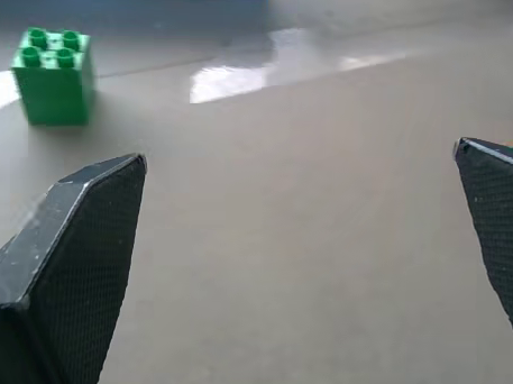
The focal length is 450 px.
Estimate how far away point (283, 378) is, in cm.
15.8
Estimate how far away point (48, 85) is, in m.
0.213
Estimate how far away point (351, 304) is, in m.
0.182
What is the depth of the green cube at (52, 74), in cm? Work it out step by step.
Real span ≈ 4.8 cm
Endpoints: (52, 32), (52, 126)
Apparent span = 126 − 32 = 94 px
Distance = focal length × real span / apparent span = 450 × 4.8 / 94 = 23.0 cm
